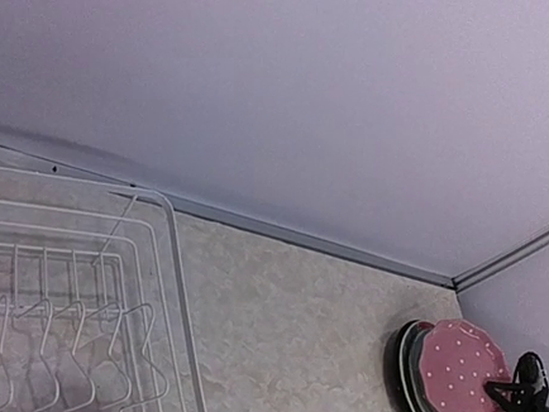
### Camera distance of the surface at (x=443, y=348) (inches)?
25.9 in

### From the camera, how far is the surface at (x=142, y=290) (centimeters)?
46.3 cm

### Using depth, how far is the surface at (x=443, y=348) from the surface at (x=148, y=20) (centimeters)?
62.1 cm

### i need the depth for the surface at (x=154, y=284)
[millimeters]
477 mm

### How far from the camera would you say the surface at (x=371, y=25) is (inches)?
15.9 in

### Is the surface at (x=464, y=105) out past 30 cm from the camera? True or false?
True

